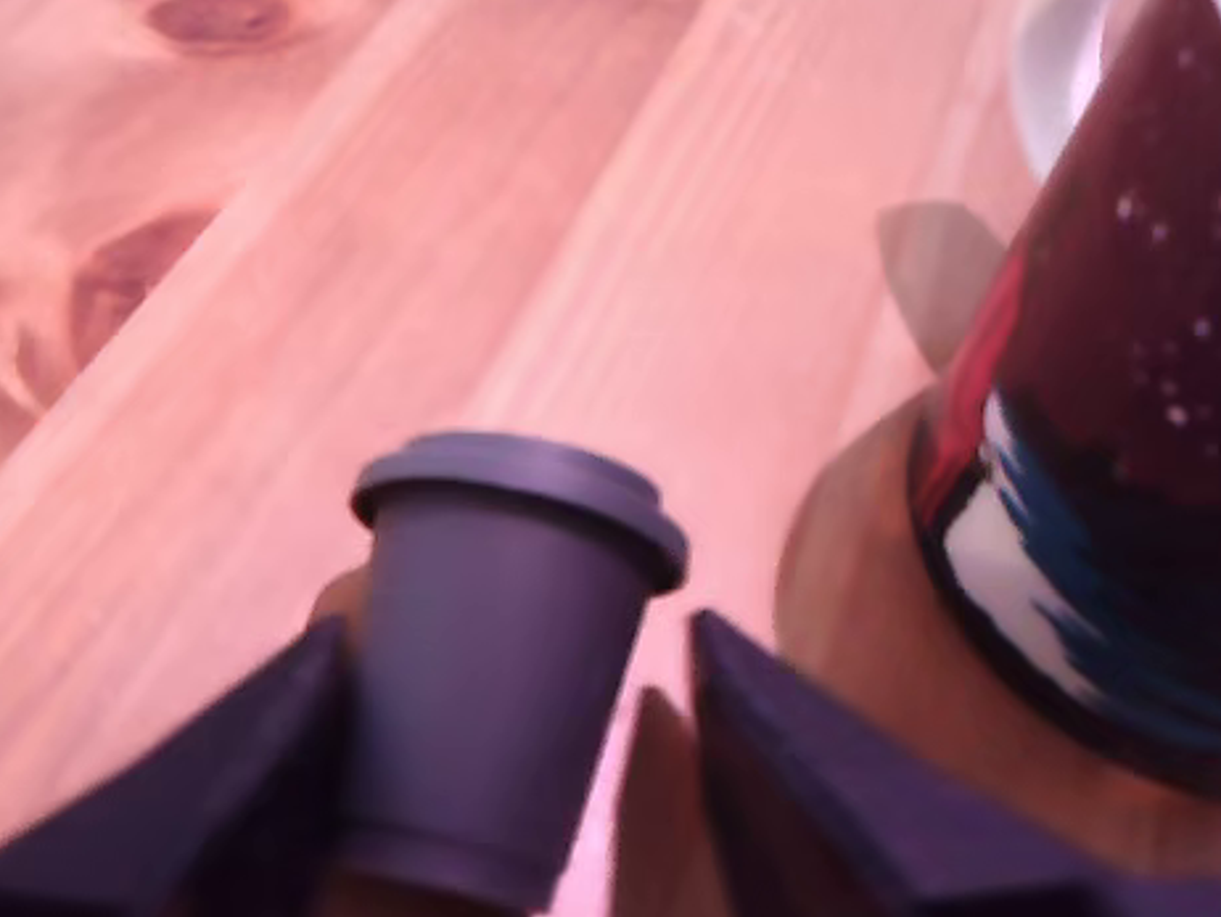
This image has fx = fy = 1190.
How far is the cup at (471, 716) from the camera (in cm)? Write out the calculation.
Actual size: about 4.1 cm
Endpoints: (428, 886), (542, 443)
Apparent size = sqrt((542 - 428)^2 + (886 - 443)^2) = 457 px
Depth = focal length * actual size / apparent size = 1190 * 4.1 / 457 = 10.7 cm
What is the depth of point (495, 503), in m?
0.113
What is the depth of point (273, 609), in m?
0.139
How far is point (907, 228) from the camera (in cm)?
18.6
